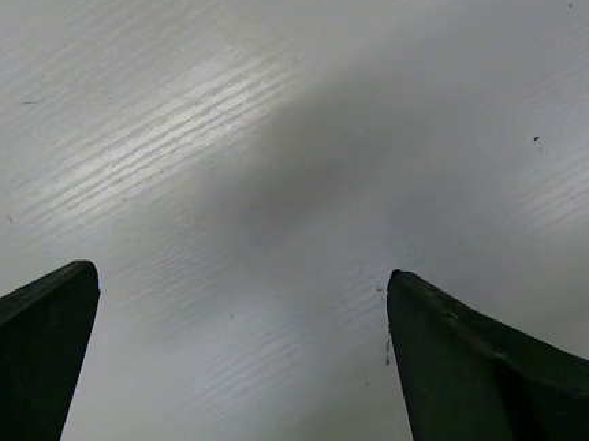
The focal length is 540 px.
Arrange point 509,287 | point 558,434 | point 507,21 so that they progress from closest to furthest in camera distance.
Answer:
point 558,434, point 507,21, point 509,287

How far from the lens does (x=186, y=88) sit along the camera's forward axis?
236 millimetres

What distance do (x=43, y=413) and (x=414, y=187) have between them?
0.599ft

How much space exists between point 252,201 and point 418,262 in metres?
0.083

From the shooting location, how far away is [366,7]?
0.764 feet

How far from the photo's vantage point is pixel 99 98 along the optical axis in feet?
0.771

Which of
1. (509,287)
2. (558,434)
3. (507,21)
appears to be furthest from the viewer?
(509,287)

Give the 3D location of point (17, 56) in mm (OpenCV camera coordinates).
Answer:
(-124, -73, 230)

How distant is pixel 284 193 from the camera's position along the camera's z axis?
24.6cm

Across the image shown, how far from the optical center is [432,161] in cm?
24.6

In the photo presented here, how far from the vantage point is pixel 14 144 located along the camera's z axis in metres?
0.237

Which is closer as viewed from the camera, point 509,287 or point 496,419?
point 496,419

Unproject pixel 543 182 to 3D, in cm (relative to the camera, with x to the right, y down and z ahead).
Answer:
(11.3, -1.7, 25.0)

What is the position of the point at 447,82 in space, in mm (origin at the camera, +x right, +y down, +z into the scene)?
(67, -61, 240)

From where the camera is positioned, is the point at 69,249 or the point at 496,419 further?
the point at 69,249

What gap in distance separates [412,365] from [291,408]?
0.500 ft

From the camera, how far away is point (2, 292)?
249mm

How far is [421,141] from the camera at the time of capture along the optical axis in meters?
0.244

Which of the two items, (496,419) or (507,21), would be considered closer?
(496,419)

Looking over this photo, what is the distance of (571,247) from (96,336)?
0.229 metres

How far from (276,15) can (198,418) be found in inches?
7.65

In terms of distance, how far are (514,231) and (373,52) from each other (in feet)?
0.343

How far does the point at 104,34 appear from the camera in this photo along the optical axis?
0.230m
